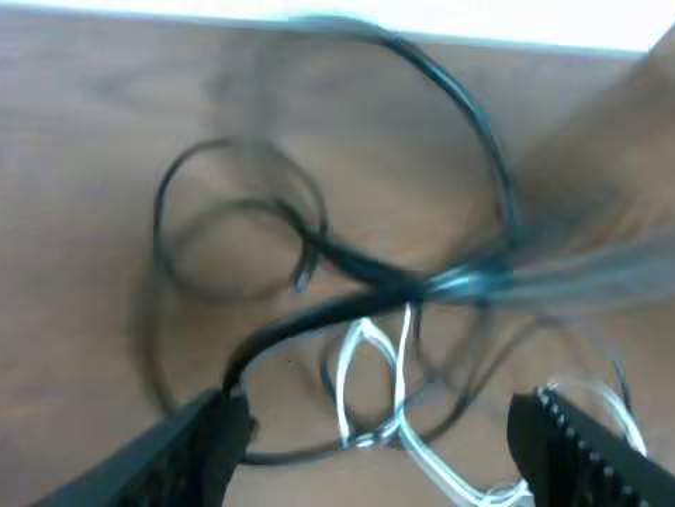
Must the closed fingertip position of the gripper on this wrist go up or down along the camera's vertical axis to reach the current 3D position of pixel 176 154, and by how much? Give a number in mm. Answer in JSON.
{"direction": "up", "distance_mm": 112}

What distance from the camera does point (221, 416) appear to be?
3.74 inches

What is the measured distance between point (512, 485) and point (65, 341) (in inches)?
12.10

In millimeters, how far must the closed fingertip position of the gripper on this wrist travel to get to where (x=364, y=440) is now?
226

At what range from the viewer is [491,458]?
32.0 centimetres

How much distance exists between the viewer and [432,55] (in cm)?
56.5

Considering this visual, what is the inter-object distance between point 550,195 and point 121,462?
0.519 meters

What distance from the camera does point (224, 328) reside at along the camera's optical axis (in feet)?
1.028

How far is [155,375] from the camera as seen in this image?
0.940ft

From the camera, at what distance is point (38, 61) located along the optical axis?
37.9 cm

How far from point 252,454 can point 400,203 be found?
244 mm

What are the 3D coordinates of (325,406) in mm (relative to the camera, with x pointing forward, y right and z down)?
(306, -7, 102)

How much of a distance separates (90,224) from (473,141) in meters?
0.379

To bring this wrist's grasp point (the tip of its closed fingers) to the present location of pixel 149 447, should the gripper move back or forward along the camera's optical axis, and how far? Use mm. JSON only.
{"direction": "back", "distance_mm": 24}

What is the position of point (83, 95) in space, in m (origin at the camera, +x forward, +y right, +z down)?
(0.376, -0.197, -0.124)

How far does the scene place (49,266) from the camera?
302mm

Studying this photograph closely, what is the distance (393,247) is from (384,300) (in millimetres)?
53

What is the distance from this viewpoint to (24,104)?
14.00 inches

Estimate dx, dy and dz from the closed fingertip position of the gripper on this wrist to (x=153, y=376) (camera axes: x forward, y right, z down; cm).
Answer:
(19.1, -11.8, 4.0)

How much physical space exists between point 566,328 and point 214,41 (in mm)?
433

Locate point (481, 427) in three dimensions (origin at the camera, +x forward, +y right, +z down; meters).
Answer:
(0.330, 0.108, 0.129)

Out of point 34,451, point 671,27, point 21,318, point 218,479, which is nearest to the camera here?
point 218,479

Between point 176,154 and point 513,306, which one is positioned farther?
point 513,306

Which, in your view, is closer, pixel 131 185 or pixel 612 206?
pixel 131 185

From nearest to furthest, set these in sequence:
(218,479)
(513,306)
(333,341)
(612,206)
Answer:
1. (218,479)
2. (333,341)
3. (513,306)
4. (612,206)

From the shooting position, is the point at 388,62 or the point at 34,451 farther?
the point at 388,62

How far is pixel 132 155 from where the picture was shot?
361 millimetres
